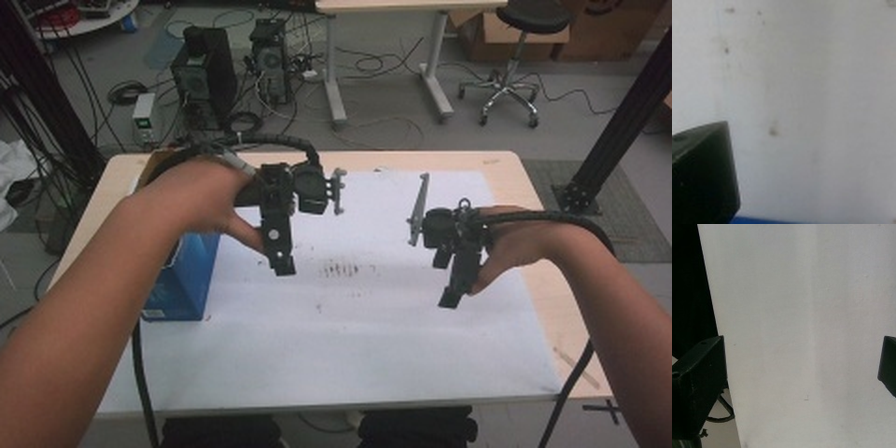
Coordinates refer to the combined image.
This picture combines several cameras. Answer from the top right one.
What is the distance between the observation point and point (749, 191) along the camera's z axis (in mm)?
360

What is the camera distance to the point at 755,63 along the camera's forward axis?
325 millimetres

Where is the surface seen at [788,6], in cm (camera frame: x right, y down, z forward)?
(0.5, -8.1, 30.4)

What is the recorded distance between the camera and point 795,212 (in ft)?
1.16

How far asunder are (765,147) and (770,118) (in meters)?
0.03

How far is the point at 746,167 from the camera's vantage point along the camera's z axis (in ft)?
1.16

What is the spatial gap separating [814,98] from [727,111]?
77 mm

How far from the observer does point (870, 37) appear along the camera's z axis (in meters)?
0.29

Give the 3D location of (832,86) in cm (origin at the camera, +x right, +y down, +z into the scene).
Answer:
(3.9, -2.1, 31.0)

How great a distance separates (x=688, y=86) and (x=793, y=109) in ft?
0.30

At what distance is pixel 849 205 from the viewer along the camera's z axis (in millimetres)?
334

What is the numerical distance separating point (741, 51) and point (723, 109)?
0.05 m

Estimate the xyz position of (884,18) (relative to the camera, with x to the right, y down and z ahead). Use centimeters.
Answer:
(7.6, -7.2, 28.2)

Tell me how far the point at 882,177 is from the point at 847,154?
0.04 meters

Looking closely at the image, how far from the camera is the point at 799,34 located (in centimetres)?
30.7

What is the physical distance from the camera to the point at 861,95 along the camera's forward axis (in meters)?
0.30

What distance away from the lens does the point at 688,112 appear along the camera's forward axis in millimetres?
356

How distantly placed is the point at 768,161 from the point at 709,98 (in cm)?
7.3
